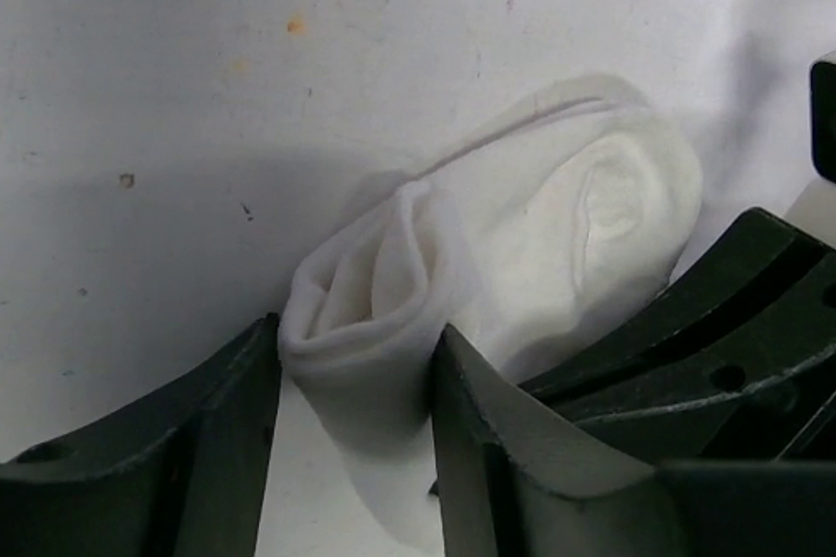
**is it lined up with the soft white sock near (534, 239) within 40 millimetres or not
A: Yes B: No**
B

**Measured only along the gripper's pointing direction, how far away from the fingertips is the soft white sock near (534, 239)?
A: 40 millimetres B: 81 millimetres**
A

